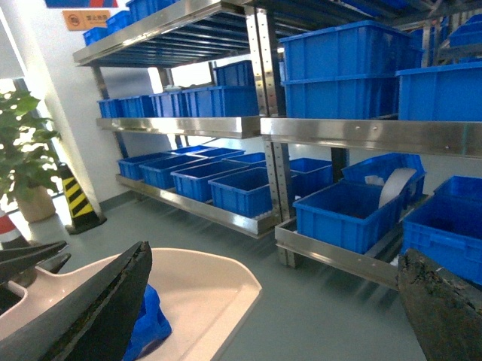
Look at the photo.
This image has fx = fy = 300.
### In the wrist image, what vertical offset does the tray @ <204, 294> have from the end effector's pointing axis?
down by 18.1 cm

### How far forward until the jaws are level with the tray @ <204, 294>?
13.5 cm

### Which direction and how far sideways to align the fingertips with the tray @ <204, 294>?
left by 5.5 cm

